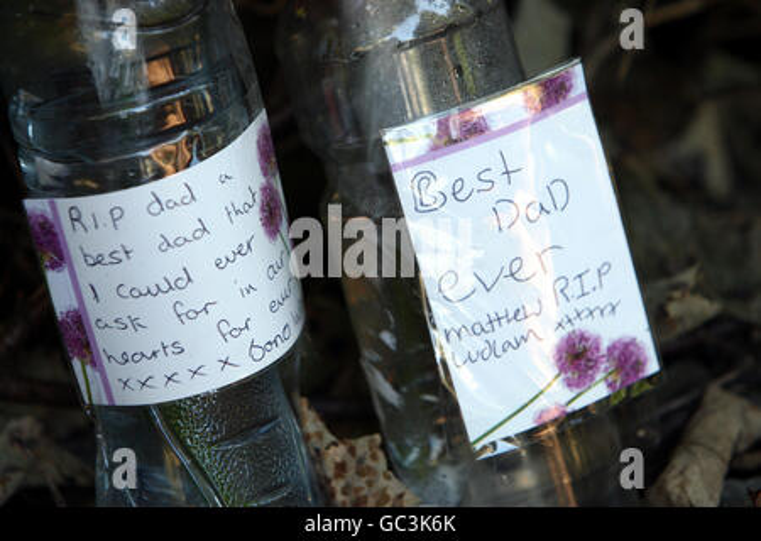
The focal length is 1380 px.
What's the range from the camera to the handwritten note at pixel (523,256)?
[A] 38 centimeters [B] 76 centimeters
A

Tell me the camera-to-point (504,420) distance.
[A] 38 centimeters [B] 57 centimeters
A

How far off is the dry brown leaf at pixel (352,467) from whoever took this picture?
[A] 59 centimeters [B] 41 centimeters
B

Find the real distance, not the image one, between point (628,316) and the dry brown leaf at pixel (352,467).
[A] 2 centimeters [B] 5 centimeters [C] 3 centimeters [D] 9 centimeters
D

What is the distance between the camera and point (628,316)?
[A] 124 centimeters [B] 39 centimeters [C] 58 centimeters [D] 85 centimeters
B

